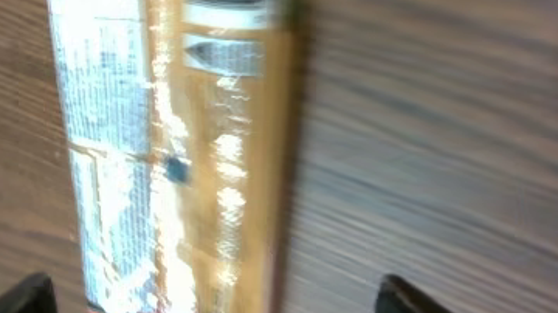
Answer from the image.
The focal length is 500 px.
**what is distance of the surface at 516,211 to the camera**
Approximately 17.6 cm.

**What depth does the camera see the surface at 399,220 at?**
Approximately 19.1 cm.

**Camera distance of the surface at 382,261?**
Approximately 20.2 cm.

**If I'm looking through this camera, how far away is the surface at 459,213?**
Approximately 18.2 cm.

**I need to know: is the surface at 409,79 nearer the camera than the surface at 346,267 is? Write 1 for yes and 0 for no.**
1

